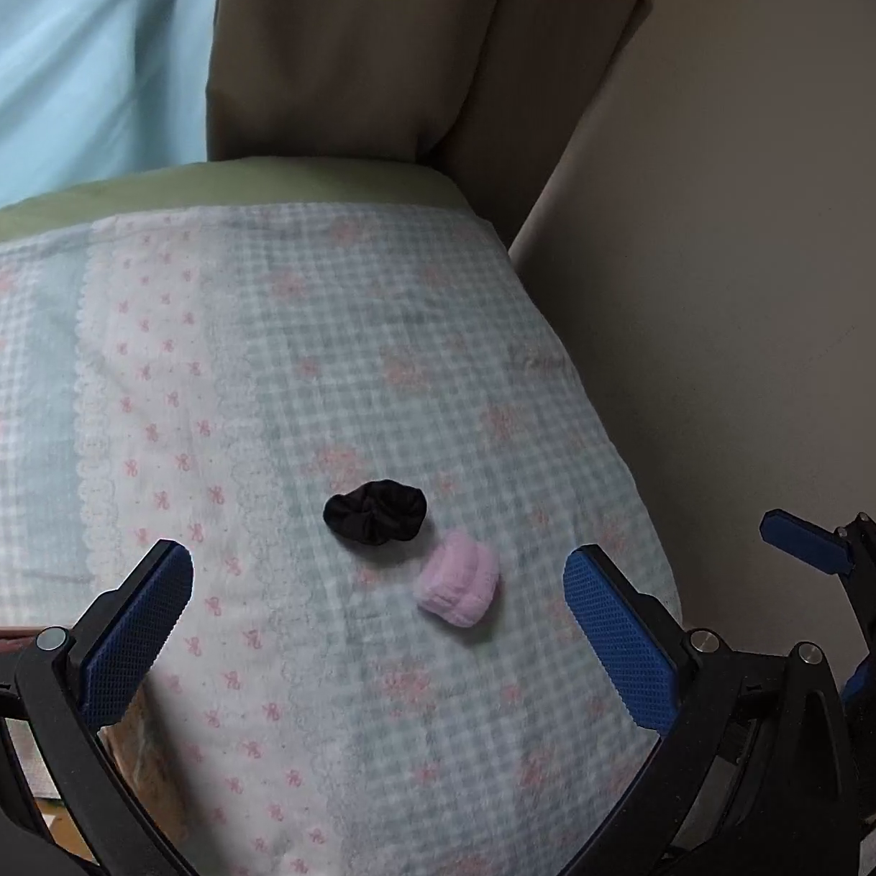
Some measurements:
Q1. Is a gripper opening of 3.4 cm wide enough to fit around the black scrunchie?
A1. nope

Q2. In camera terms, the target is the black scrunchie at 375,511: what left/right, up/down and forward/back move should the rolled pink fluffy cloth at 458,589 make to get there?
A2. left: 6.0 cm; up: 5.5 cm; forward: 2.4 cm

